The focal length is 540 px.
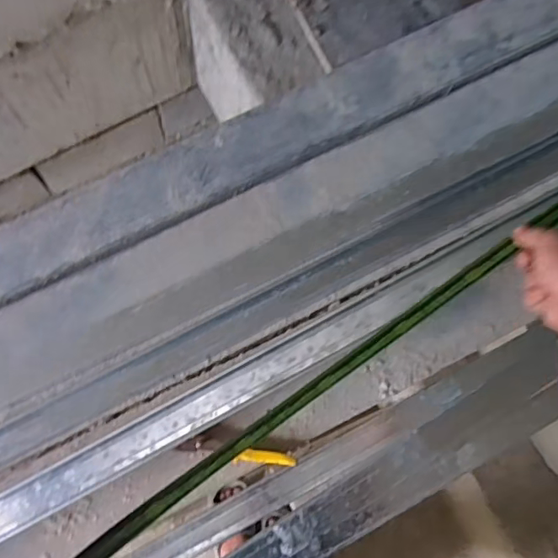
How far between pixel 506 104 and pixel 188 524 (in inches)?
30.87

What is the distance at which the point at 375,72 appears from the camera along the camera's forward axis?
877mm

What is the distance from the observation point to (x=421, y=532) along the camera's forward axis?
3.720 ft

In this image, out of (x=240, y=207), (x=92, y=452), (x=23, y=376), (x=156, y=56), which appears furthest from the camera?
(x=156, y=56)

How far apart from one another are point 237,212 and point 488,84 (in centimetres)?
43.7

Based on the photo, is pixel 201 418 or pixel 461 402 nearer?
pixel 201 418

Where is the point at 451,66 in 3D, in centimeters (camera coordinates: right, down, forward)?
(26.2, -31.6, 89.6)

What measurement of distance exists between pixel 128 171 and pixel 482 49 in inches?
22.43

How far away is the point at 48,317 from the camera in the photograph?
743 millimetres

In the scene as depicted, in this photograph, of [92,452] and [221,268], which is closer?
[92,452]

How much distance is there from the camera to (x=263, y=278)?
78.4 cm

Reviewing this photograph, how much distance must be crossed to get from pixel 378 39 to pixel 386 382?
0.555 meters

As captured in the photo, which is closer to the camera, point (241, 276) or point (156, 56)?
point (241, 276)

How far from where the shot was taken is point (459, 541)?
3.606ft

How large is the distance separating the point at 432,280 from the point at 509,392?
26.4cm

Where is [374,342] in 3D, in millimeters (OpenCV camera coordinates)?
(96, 66, 549)

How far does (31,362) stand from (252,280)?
327 mm

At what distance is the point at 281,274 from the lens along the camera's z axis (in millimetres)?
785

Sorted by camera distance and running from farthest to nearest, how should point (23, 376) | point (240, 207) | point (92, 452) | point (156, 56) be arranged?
1. point (156, 56)
2. point (240, 207)
3. point (23, 376)
4. point (92, 452)

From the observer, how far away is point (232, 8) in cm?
117.9

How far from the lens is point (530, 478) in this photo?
0.991 m

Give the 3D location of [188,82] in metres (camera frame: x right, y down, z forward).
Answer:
(-0.245, -0.516, 1.542)

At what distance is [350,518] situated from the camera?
2.428ft
